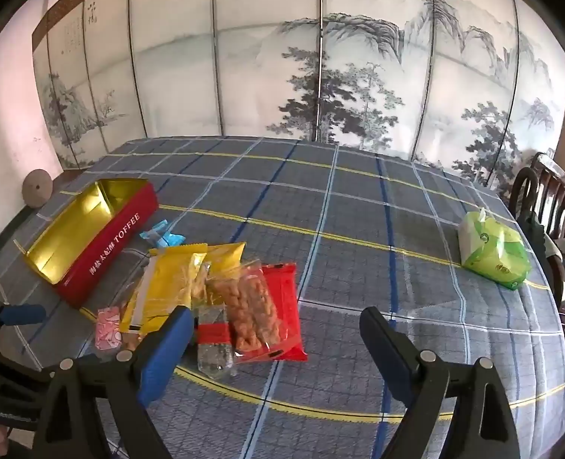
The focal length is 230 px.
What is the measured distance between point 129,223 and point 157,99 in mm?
1091

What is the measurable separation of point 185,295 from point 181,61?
3.927 feet

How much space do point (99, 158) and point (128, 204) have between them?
1.665 metres

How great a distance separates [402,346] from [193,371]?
17.8cm

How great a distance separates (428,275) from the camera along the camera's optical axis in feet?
0.833

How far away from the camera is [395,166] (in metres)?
0.502

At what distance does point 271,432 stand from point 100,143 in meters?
1.896

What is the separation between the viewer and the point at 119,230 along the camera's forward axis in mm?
268

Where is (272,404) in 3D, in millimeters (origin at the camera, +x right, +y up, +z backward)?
(-7, -144, -150)

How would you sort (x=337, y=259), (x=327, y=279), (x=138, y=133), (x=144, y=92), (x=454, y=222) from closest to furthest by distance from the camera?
(x=327, y=279) < (x=337, y=259) < (x=454, y=222) < (x=144, y=92) < (x=138, y=133)

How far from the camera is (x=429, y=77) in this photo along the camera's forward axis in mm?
691

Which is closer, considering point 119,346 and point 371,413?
point 371,413

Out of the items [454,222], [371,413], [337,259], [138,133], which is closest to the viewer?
[371,413]

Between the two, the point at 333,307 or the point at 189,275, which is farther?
the point at 333,307

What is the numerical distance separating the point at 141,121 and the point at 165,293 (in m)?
1.350

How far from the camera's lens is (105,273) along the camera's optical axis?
9.56 inches

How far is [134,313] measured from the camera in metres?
0.164

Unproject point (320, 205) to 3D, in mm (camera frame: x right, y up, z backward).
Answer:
(61, 37, -360)

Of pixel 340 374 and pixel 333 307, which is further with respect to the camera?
pixel 333 307

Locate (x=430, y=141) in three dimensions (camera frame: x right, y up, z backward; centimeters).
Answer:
(71.9, 43.6, -89.4)

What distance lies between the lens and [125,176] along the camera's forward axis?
0.460 metres

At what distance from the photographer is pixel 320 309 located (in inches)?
8.78

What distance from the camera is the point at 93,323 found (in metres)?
0.184
